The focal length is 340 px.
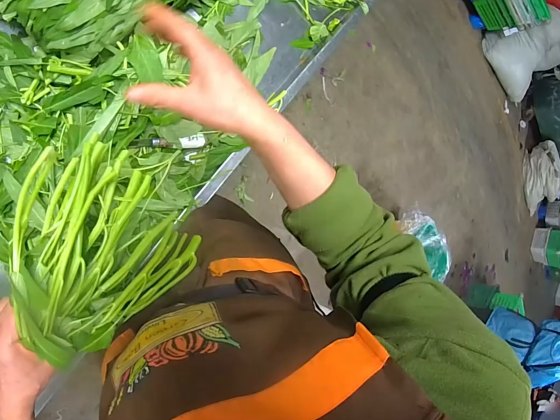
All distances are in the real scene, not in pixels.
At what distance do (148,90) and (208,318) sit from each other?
0.673ft

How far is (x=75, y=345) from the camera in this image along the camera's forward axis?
0.256 m

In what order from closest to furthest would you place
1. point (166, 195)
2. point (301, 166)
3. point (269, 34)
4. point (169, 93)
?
point (169, 93)
point (301, 166)
point (166, 195)
point (269, 34)

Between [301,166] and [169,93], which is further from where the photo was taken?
[301,166]

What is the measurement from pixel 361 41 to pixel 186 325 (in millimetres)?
1903

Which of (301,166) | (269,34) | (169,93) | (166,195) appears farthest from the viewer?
(269,34)

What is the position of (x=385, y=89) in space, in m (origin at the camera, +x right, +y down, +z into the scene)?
(0.650, -0.703, 1.841)

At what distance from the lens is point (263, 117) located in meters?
0.292

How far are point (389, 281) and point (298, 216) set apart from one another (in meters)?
0.119

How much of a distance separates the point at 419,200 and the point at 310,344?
6.771 feet

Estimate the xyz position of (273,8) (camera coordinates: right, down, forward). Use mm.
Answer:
(-1, -427, 619)

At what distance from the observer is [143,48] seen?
1.469 ft

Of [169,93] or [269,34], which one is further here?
[269,34]

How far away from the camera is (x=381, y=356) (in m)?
0.191

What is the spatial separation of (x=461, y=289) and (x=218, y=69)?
9.499 ft

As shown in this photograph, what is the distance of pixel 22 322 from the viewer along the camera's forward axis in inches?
8.73

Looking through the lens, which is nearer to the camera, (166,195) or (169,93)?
(169,93)

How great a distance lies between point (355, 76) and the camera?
5.623 feet

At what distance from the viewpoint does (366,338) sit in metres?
0.210

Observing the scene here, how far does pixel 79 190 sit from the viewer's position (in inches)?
9.79

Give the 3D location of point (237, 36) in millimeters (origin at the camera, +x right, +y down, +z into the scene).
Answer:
(-73, -330, 572)

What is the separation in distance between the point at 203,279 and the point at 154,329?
149 mm

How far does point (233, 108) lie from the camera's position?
278 millimetres
